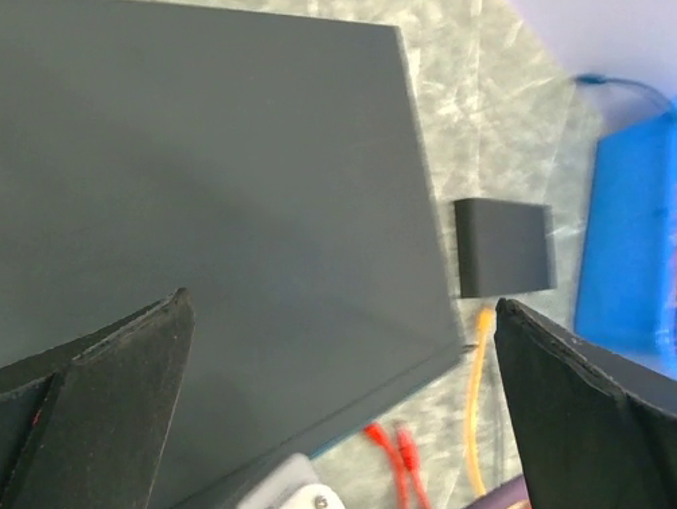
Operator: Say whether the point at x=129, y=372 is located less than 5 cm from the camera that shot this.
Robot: no
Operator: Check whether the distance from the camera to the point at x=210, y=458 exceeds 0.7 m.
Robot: no
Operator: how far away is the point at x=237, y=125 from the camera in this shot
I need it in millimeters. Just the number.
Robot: 323
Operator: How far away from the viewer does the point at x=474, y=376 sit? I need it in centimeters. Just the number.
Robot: 52.6
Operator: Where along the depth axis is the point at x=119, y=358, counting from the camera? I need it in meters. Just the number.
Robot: 0.108
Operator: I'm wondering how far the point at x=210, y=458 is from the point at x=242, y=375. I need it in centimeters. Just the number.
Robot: 4.8
